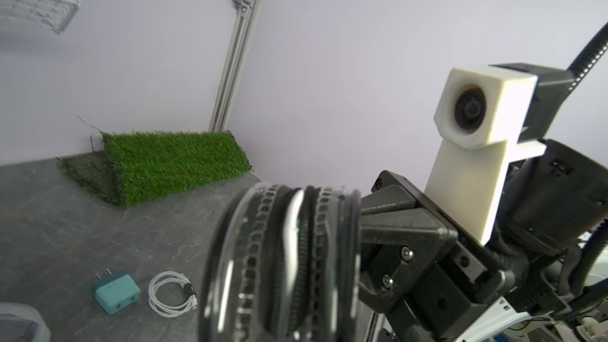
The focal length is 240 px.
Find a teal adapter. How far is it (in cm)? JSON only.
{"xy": [114, 290], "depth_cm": 34.1}
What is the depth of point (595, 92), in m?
0.47
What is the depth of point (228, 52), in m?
0.69
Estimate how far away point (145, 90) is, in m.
0.56
